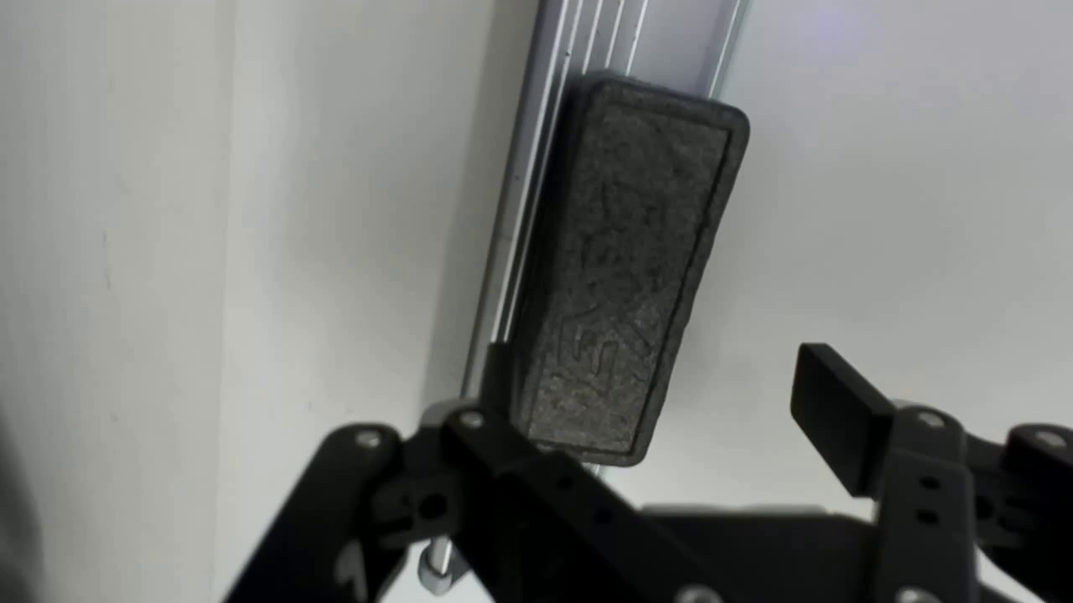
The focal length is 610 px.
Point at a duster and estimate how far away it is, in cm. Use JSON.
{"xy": [638, 268], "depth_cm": 19.2}
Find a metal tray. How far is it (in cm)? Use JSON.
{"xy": [617, 37], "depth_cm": 20.4}
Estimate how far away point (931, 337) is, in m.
0.210
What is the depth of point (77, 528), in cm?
65.1
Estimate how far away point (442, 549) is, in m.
0.221
